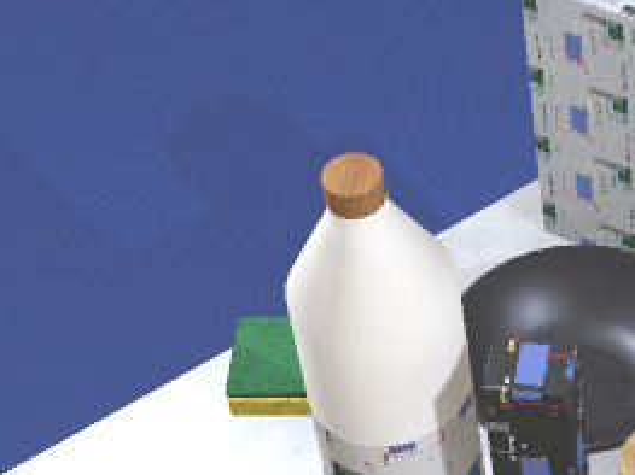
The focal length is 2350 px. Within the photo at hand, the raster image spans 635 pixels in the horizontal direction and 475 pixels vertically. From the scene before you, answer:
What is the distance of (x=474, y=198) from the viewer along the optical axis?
2.704 meters

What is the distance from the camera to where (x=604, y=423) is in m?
1.404

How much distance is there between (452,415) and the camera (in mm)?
1227

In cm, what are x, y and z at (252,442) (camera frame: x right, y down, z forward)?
(-4.0, 12.5, 143.7)

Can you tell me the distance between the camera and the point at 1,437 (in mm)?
2552

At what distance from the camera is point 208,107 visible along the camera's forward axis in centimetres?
287.4

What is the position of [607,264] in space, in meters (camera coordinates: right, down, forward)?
(0.179, 0.016, 1.449)

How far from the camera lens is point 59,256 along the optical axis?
8.961ft

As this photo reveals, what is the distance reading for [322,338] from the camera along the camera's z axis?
3.848 feet

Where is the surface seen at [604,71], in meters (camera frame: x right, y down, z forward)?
(0.169, -0.098, 1.382)

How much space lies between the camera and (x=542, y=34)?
4.575ft

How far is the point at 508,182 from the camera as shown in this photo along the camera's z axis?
8.907ft
